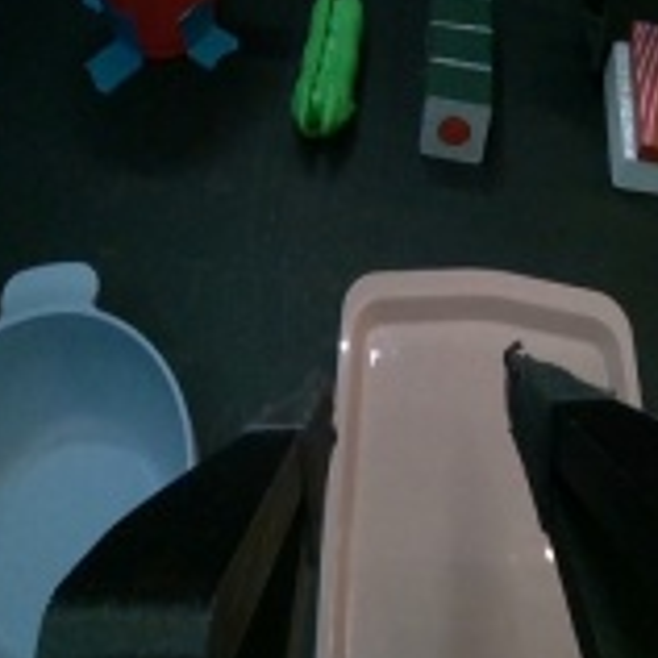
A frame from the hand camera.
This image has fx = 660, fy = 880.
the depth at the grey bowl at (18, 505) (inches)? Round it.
I'd estimate 12in.

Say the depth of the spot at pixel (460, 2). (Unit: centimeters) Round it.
36cm, roughly.

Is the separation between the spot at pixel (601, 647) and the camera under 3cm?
no

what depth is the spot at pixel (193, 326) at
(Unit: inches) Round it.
13in from the camera.

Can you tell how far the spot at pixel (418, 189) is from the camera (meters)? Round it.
Somewhere near 0.37m.

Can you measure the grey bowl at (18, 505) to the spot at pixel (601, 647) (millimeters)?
Somewhere around 277mm.

